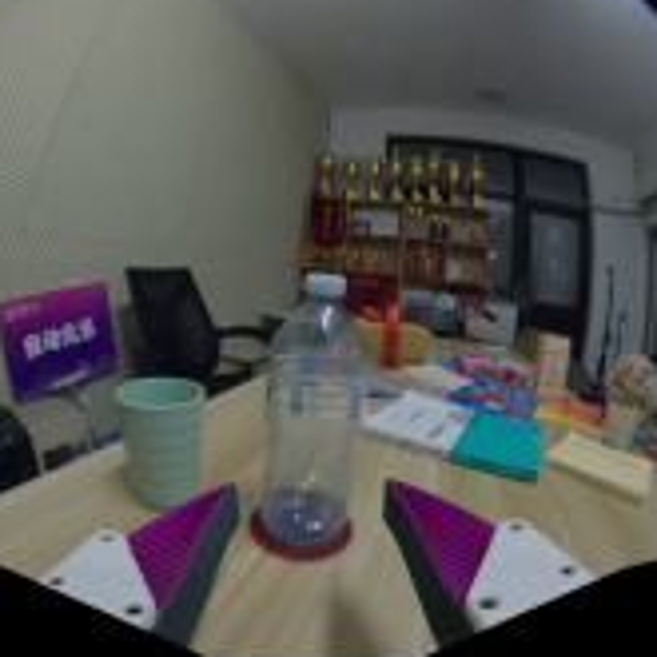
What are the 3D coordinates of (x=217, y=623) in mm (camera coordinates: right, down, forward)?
(-73, 194, 157)

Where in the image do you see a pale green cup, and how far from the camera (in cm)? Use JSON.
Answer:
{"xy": [161, 439], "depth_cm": 25.4}

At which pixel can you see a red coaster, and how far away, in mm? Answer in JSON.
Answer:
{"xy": [308, 551], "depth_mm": 242}

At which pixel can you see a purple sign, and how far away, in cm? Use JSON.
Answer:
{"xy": [53, 340], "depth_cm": 116.4}

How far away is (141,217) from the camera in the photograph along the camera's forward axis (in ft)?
5.217

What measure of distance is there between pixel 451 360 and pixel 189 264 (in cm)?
169.9

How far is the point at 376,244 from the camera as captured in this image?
334.0 cm

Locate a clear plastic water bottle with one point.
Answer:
[316, 408]

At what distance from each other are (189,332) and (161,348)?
0.226 metres

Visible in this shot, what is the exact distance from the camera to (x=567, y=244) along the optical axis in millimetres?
2961

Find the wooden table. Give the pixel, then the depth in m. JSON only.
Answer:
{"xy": [308, 619], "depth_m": 0.173}

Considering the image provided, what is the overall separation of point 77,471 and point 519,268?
12.263ft

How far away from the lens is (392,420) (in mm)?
528

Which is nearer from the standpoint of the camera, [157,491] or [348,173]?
[157,491]

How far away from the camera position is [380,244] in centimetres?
332.8

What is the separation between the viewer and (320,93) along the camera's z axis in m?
3.050

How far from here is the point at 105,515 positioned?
238mm

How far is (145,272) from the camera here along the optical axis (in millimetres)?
1453

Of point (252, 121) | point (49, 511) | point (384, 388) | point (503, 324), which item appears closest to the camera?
point (49, 511)

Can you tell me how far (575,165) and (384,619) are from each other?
14.023ft

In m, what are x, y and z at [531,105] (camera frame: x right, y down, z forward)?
(2.073, -2.312, 2.475)

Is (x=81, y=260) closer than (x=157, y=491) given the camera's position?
No
